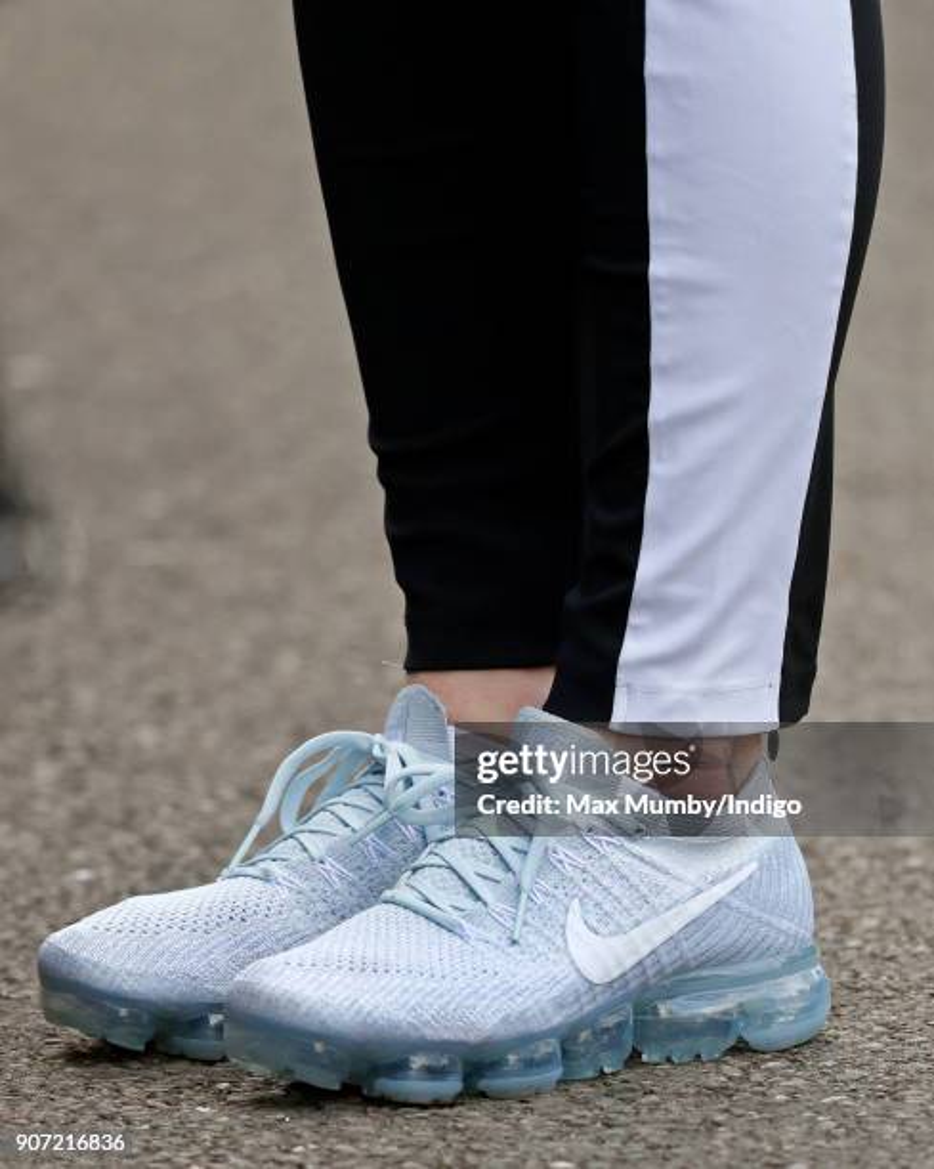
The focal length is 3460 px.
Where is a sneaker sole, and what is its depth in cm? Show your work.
Position in the image: (564, 1051)
Endpoints: (237, 1062), (827, 1005)
Size in the image = sqrt((827 - 237)^2 + (1062 - 1005)^2) = 593 px
True size ≈ 26.0 cm
Depth = focal length * true size / size in the image = 3460 * 26.0 / 593 = 151.7 cm
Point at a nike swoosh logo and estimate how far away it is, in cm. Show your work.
Position in the image: (640, 936)
Endpoints: (573, 961), (757, 868)
Size in the image = sqrt((757 - 573)^2 + (961 - 868)^2) = 206 px
True size ≈ 9.0 cm
Depth = focal length * true size / size in the image = 3460 * 9.0 / 206 = 151.2 cm
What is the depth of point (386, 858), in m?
1.599
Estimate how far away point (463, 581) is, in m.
1.646
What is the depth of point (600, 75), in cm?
146.9
